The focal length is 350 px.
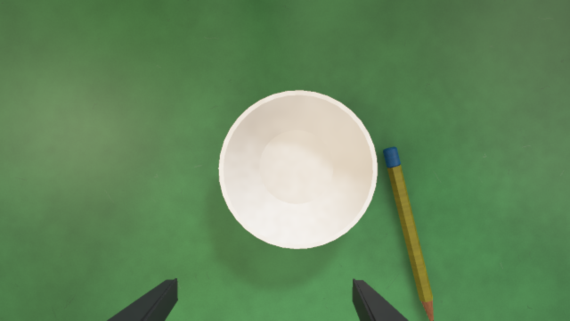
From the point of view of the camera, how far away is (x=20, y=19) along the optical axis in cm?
26.6

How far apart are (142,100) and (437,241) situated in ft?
0.843

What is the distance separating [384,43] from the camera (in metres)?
0.269

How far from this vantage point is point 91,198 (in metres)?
0.274

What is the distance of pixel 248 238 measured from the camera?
27.6 cm

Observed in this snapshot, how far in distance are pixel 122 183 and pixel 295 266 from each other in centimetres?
15.1

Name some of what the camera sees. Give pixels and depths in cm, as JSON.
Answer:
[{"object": "bowl", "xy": [297, 169], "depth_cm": 26.9}, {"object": "pencil", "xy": [409, 229], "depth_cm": 26.7}]

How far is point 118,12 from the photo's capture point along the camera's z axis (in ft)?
0.873

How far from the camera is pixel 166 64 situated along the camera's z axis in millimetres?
268

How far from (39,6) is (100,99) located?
3.25 inches

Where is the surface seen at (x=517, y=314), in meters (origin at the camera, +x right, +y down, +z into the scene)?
(0.188, 0.124, 0.281)

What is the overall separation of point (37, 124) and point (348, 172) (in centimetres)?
24.3

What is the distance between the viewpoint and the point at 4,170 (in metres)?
0.272

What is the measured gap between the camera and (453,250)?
0.278m

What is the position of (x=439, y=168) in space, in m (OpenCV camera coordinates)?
(0.122, 0.007, 0.274)
